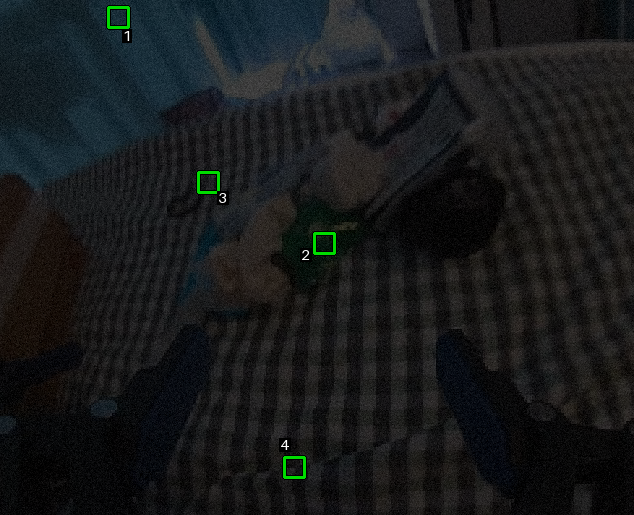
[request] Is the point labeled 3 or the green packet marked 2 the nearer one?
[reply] green packet marked 2
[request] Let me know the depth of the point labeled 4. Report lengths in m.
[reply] 0.197
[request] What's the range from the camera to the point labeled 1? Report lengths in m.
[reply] 1.193
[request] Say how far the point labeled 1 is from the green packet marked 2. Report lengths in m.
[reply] 1.584
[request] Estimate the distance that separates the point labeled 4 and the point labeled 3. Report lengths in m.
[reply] 0.296
